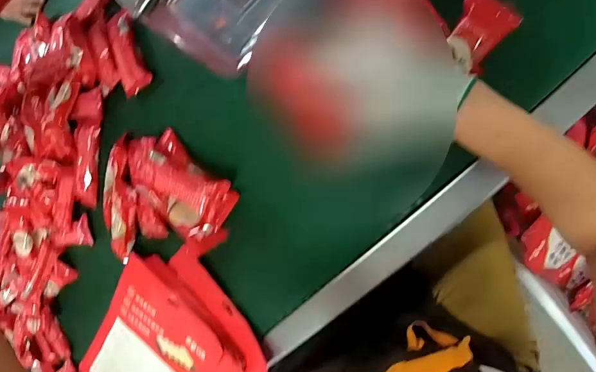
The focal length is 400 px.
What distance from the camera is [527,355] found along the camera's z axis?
1.504ft

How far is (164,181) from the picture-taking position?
17.68 inches

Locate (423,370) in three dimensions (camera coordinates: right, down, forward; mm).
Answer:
(97, 138, 266)

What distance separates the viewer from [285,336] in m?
0.479

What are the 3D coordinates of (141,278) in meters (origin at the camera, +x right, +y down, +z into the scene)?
(-0.231, 0.129, 0.538)

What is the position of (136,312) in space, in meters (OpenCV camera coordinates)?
(-0.251, 0.186, 0.549)

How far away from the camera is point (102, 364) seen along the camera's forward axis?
1.919ft

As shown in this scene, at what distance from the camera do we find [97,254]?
578mm

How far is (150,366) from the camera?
1.828ft

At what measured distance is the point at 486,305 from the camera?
0.489 m

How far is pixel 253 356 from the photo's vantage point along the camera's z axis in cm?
47.9

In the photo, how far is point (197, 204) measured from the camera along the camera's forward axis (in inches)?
17.45
